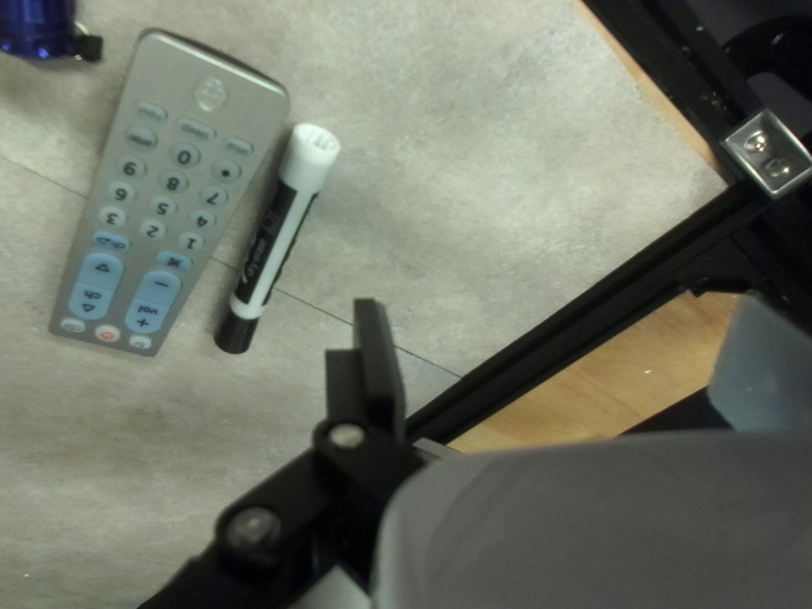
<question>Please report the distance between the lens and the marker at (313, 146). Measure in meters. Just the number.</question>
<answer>0.216</answer>
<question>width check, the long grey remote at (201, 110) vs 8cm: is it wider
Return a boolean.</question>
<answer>False</answer>
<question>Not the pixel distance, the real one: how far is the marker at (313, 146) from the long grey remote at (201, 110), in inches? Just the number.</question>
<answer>1.7</answer>
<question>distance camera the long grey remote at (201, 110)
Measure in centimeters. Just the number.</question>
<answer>18.9</answer>
